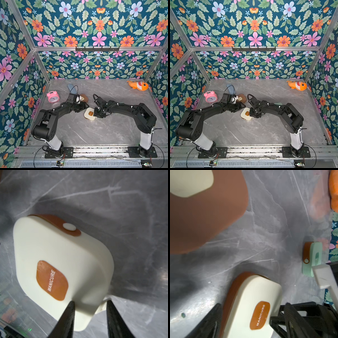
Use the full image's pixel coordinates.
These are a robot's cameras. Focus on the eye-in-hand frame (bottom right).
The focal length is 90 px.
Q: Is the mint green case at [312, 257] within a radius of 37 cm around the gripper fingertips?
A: yes
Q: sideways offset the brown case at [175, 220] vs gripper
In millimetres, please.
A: Around 58 mm left.
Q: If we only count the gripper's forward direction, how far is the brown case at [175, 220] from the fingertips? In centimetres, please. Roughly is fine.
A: Approximately 1 cm.
